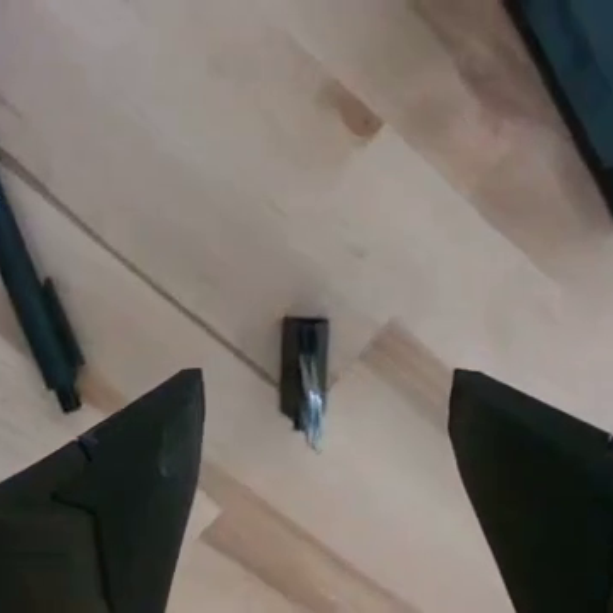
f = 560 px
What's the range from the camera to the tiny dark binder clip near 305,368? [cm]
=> 17.6cm
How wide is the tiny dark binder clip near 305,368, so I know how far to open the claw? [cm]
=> 1.6cm
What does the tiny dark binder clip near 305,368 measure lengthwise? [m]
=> 0.038m
